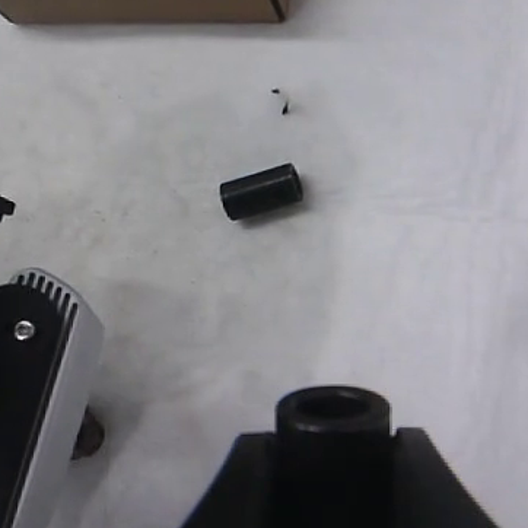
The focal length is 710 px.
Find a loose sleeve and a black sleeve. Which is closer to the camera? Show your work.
Loose sleeve: at (261, 188), depth ≈ 31.1 cm
Black sleeve: at (333, 527), depth ≈ 10.1 cm
Comparison: 10.1 < 31.1
Answer: black sleeve
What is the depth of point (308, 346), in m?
0.310
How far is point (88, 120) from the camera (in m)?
0.354
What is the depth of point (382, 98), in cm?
32.7
